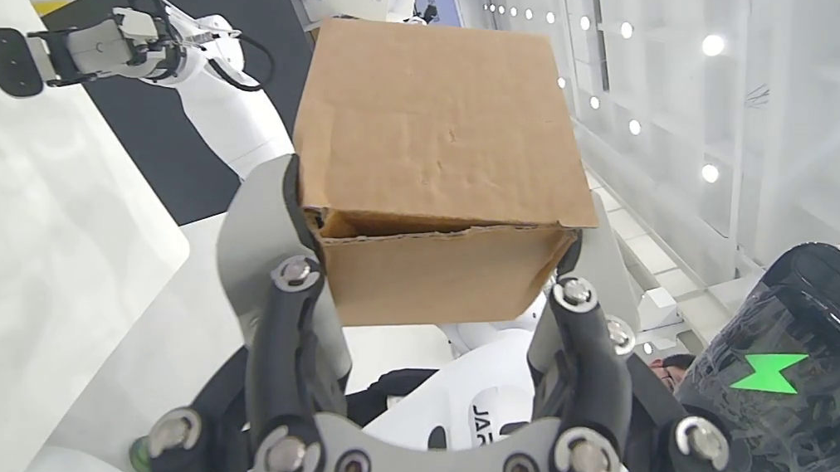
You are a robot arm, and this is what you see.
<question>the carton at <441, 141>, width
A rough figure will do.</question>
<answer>That'd be about 8cm.</answer>
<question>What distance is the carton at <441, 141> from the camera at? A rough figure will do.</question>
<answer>The camera is 11cm from the carton at <441, 141>.</answer>
